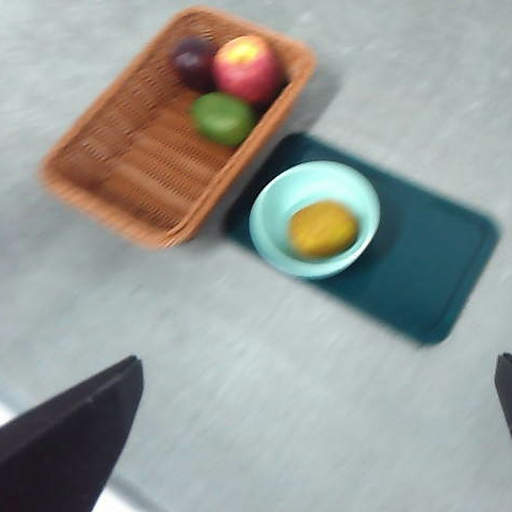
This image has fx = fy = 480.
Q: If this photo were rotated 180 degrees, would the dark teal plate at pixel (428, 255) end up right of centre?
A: No
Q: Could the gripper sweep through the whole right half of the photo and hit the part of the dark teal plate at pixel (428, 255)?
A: Yes
